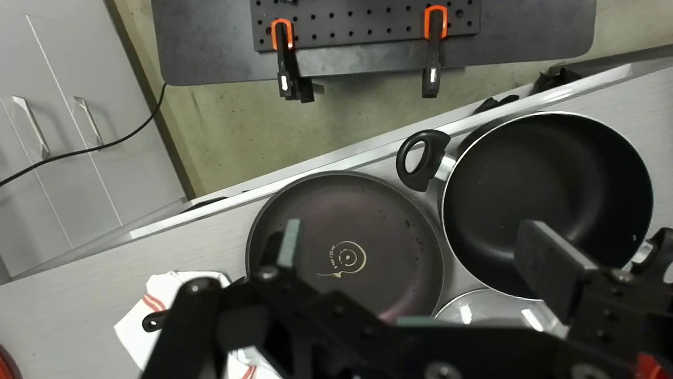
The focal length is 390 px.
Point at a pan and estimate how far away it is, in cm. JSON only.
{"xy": [379, 210], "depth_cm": 62.3}
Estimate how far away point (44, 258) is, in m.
0.97
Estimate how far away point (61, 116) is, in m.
1.14
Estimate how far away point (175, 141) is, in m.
1.67
